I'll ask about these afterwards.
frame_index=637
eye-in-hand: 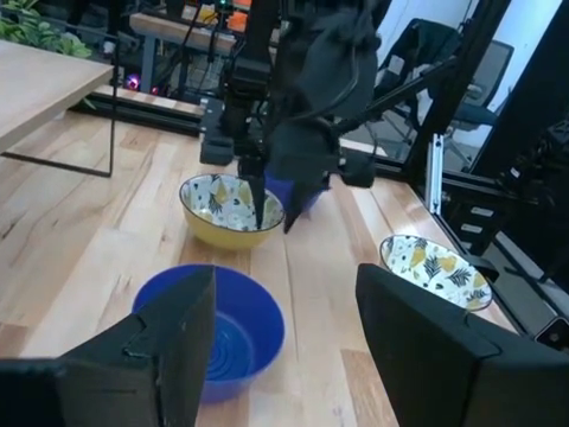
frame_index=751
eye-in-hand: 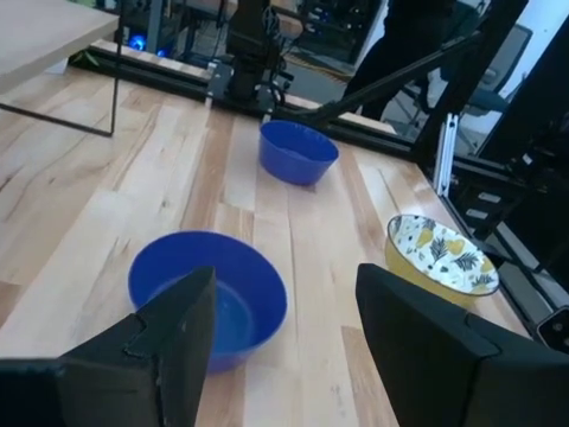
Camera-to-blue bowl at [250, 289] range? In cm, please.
33.3cm
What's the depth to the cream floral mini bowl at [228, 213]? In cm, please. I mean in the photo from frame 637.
48.5cm
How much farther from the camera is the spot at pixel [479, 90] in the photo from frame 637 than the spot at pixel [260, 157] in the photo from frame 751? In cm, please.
277.4cm
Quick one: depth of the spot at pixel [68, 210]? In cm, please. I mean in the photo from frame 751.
36.8cm
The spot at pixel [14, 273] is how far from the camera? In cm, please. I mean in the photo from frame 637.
33.8cm
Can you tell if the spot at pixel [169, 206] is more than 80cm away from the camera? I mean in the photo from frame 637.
no
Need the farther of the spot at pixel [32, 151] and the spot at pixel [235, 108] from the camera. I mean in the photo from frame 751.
the spot at pixel [235, 108]
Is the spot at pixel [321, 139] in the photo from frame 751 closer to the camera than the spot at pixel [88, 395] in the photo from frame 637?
no
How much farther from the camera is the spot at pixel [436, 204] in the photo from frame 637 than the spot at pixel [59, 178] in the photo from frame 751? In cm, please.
31.9cm
